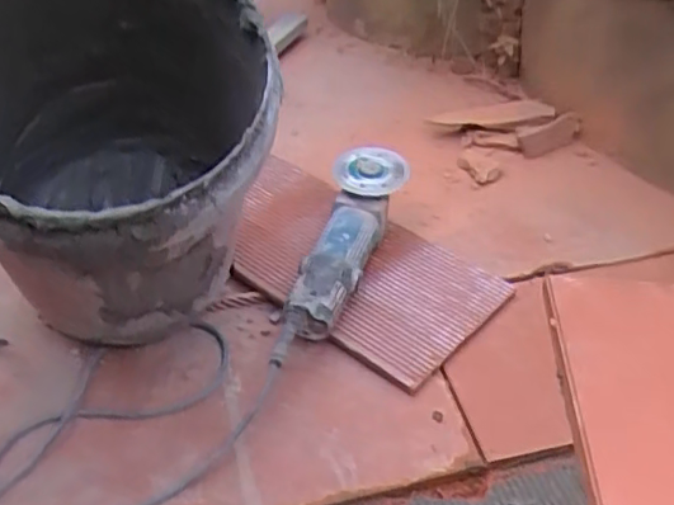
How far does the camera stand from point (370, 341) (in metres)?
0.81

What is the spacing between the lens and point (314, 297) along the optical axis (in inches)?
30.75

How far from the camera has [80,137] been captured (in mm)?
904

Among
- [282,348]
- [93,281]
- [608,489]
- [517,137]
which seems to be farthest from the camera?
[517,137]

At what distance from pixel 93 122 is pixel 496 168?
0.59 meters

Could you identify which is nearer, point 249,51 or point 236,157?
point 236,157

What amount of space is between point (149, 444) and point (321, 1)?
1.33 m

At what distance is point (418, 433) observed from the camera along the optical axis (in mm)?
720

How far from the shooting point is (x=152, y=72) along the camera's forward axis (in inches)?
32.49

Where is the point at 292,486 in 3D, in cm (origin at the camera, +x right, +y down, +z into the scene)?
(-4.2, 22.0, 67.9)

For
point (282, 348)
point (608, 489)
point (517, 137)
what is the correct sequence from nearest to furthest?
point (608, 489)
point (282, 348)
point (517, 137)

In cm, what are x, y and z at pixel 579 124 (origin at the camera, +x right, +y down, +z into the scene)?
(39.3, -20.7, 116.9)

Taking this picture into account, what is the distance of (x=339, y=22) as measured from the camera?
1657mm

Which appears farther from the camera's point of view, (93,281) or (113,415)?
(113,415)

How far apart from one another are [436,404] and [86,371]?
0.39 m

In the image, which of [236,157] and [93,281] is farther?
[93,281]

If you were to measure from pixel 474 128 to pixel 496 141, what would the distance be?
0.149ft

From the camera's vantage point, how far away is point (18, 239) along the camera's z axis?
531 millimetres

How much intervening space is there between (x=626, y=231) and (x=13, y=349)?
810mm

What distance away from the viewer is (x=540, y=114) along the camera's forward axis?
119.1 centimetres

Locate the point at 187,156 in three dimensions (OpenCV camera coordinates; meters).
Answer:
(-0.183, -0.117, 0.882)

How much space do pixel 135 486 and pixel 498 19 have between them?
3.372 ft

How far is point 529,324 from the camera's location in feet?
2.81
